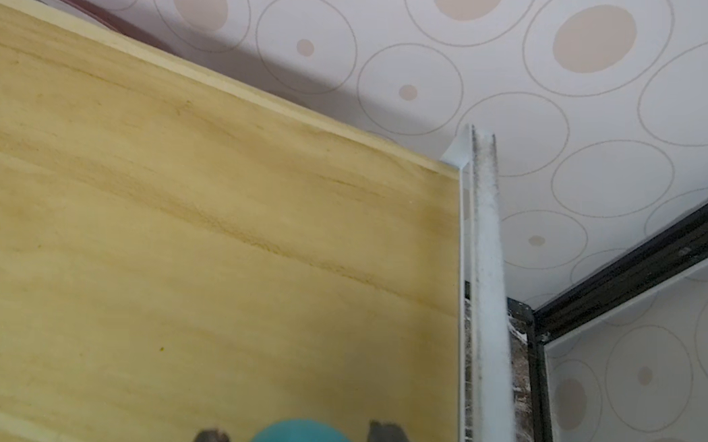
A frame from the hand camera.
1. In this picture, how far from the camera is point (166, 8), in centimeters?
Roughly 42.8 cm from the viewpoint.
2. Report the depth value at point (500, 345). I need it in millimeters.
I'd estimate 143 mm.
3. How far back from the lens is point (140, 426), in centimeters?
Point (140, 426) sits about 11.7 cm away.
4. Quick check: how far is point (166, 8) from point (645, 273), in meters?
Estimated: 0.576 m.
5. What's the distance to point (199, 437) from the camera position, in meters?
Roughly 0.089 m from the viewpoint.
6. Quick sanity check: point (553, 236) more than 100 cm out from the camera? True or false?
false
